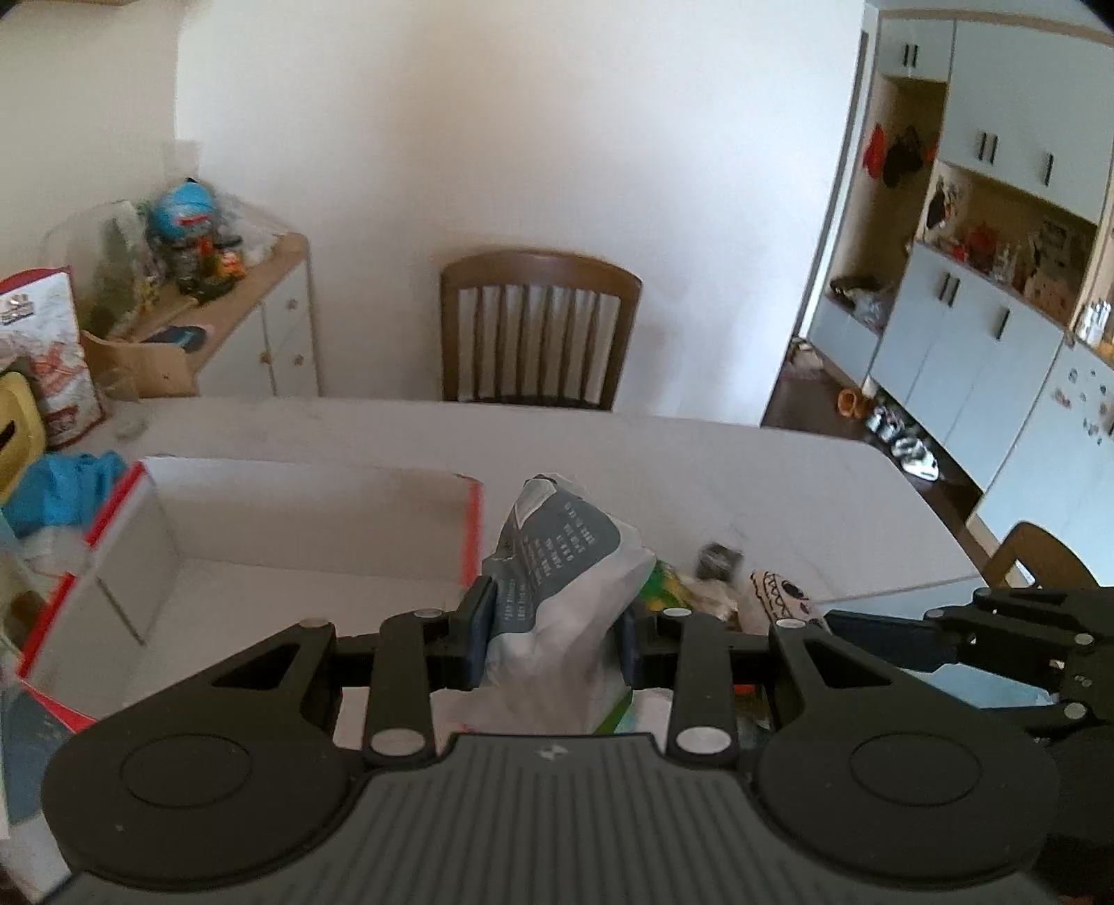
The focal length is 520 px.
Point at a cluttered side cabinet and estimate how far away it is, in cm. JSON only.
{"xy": [230, 307], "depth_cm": 73.5}
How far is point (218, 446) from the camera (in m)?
0.493
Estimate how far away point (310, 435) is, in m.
0.528
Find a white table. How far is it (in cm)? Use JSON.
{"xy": [697, 474], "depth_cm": 55.2}
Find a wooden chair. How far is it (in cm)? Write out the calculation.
Pixel: (540, 328)
Edges: (441, 322), (631, 334)
Size in pixels = √((631 − 441)² + (334 − 322)²) = 190 px
True size ≈ 42.6 cm
Distance = focal length × true size ÷ size in pixels = 520 × 42.6 ÷ 190 = 116.6 cm
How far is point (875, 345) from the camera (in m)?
2.285
